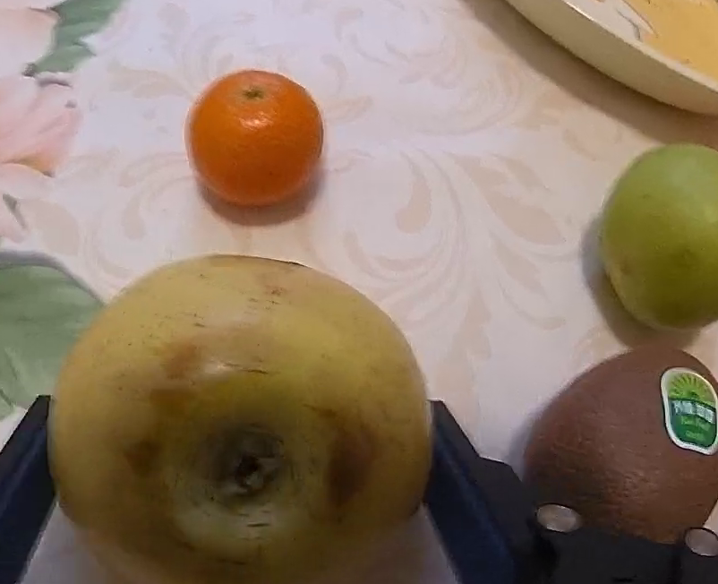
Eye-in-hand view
the yellow-brown apple at (x=243, y=422) z distance from camera (centimeters):
7
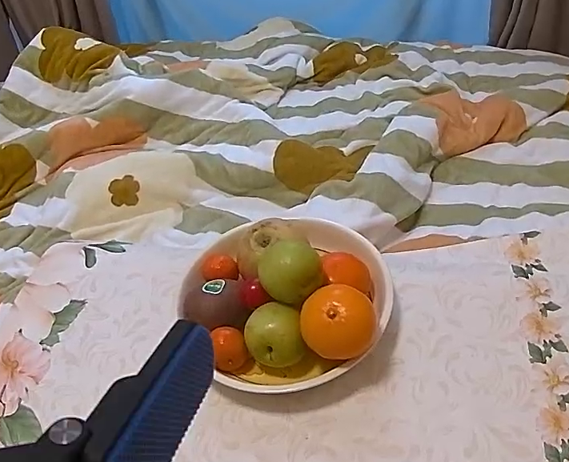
the spot at pixel (x=63, y=178) z distance from camera (centimeters):
98
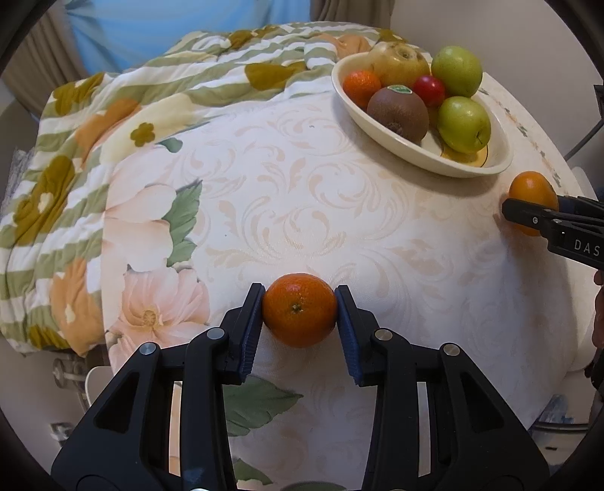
the spot at pixel (x=164, y=331) z distance from camera (centimeters):
12
